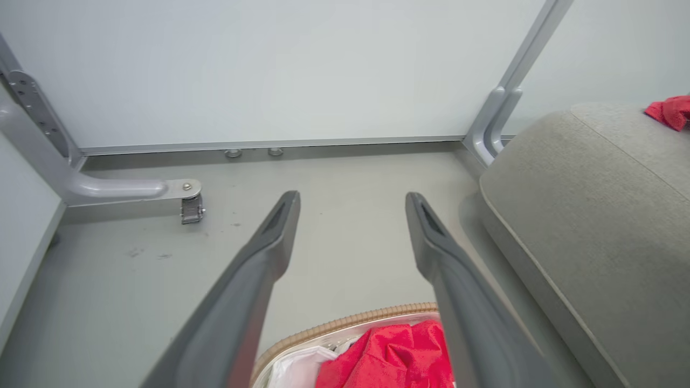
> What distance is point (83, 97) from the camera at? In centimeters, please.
Around 41.7cm.
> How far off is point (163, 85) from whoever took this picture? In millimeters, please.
Around 444mm.
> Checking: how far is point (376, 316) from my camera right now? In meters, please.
Around 0.310m.
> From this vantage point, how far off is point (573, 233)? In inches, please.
Around 15.1in.
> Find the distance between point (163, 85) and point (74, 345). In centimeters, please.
Around 42.0cm.
